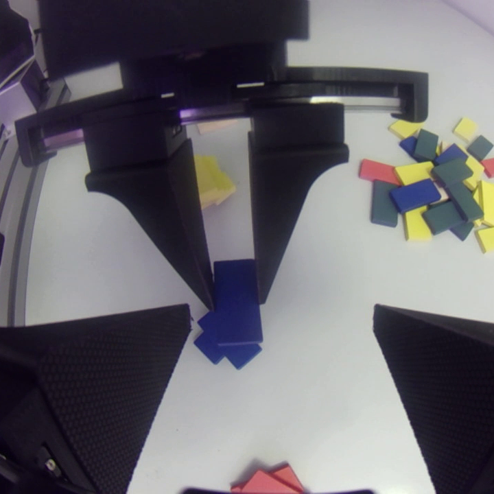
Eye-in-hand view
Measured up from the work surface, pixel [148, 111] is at 15.5cm.
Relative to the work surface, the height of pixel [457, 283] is 0.0cm.
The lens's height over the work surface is 21.1cm.
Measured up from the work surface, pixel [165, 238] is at 11.5cm.
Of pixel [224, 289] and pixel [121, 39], pixel [224, 289] is lower.
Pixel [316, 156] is 13.9cm above the work surface.
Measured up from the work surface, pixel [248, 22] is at 19.4cm.
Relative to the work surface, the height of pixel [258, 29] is 19.3cm.
